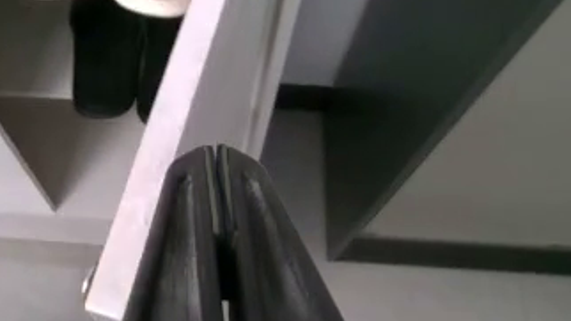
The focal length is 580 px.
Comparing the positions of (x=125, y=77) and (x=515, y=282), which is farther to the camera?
(x=515, y=282)

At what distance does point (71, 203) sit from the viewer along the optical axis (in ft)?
2.988

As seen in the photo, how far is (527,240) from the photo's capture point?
3.260ft

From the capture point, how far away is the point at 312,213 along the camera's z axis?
3.844 ft

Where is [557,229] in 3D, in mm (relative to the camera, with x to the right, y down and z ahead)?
(400, 107, 951)

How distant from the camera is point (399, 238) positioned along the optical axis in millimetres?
980

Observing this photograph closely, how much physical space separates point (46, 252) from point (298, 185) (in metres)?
0.513

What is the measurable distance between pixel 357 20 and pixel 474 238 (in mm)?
397

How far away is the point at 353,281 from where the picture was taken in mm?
1116

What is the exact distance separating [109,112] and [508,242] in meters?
0.671

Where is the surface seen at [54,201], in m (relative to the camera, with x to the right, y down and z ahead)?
(-0.379, 0.066, 0.898)

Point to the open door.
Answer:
(204, 59)

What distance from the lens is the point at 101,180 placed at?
94.1 cm

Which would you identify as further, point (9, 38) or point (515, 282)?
point (515, 282)

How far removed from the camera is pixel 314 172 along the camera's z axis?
3.930 feet

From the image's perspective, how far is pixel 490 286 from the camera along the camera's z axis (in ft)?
3.766

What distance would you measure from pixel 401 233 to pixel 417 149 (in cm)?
27.5
